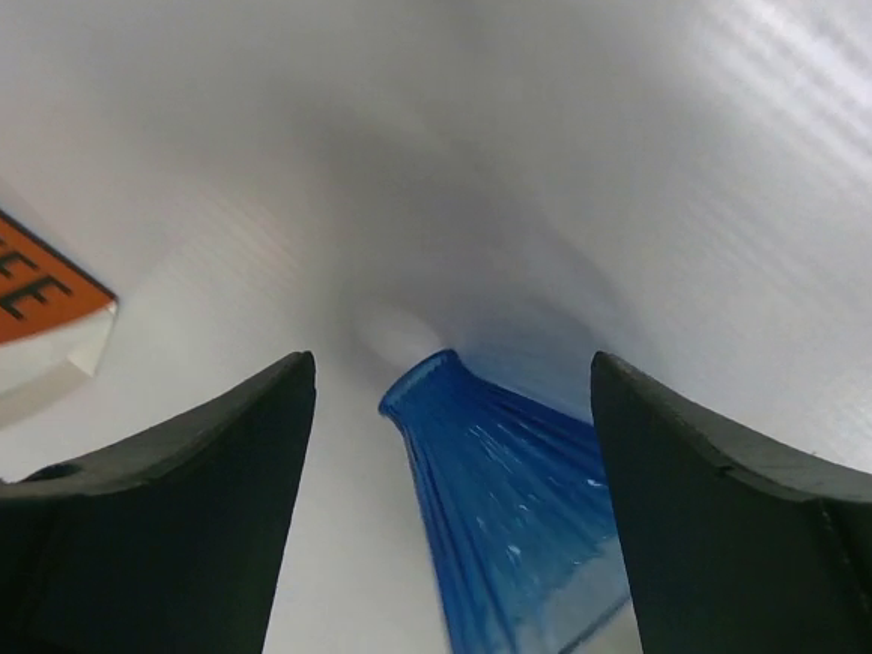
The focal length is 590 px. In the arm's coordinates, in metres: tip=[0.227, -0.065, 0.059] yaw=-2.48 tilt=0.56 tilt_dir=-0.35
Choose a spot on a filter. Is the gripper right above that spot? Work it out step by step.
Filter: at (507, 469)
Where the gripper would land: (494, 299)
Gap right in the picture: about 0.009 m
Gap up in the picture: about -0.054 m
Picture right, in the arm's axes = (cos(yaw), sin(yaw)) = (cos(-2.48), sin(-2.48)) = (-0.789, -0.614)
Picture up, in the arm's axes = (-sin(yaw), cos(yaw)) = (0.614, -0.789)
Move = gap right * picture right + gap up * picture up = 0.009 * (-0.789, -0.614) + (-0.054) * (0.614, -0.789) = (-0.040, 0.037) m
Target = tip + move = (0.227, -0.065) + (-0.040, 0.037) = (0.187, -0.028) m
Distance to move = sqrt((-0.040)^2 + 0.037^2) = 0.054 m
Lined up (within 0.02 m)? 0.054 >= 0.02, so no
